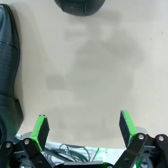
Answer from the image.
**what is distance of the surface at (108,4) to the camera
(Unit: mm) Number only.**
170

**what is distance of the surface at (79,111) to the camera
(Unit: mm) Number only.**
254

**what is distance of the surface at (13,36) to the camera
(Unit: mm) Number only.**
175

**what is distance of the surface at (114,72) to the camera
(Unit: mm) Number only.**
216

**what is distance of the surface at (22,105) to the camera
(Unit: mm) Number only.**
259

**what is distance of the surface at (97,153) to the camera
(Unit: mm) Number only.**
514

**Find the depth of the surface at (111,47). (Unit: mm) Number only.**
198

